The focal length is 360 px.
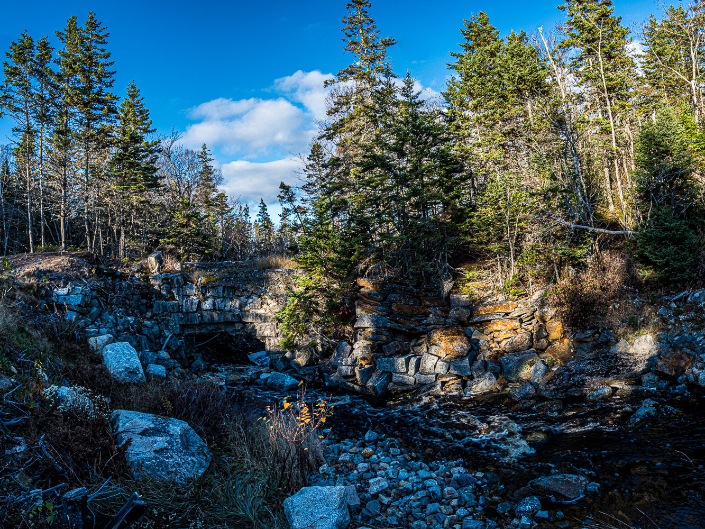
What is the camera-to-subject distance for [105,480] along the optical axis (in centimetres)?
437

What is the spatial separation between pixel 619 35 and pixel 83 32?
1253 inches

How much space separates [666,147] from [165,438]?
16588 millimetres

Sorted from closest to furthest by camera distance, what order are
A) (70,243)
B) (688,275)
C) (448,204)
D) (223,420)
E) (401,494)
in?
(401,494) → (223,420) → (688,275) → (448,204) → (70,243)

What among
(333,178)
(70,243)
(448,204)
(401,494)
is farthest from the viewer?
(70,243)

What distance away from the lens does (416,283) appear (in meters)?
16.1

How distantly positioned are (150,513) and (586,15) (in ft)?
75.9

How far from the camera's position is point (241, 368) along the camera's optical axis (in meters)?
15.5

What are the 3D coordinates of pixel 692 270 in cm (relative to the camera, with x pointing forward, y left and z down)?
(1042, -1017, 18)

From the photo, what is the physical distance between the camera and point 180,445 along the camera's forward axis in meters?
5.25

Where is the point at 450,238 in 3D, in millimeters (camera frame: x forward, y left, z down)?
(15095, -4195, -1115)

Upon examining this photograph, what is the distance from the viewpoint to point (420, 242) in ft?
53.2

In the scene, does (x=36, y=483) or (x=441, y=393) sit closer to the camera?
(x=36, y=483)

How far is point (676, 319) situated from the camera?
9.83 meters

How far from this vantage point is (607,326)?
10.8 m

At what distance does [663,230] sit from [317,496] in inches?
501

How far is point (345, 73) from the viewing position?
72.6ft

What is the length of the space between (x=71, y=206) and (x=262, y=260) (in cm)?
1382

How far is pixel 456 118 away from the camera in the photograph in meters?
20.6

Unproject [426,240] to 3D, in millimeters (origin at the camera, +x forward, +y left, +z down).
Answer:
(16631, -3452, -1128)

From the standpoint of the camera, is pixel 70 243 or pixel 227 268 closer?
pixel 227 268

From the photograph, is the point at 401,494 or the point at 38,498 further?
the point at 401,494

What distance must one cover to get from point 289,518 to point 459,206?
1502 cm
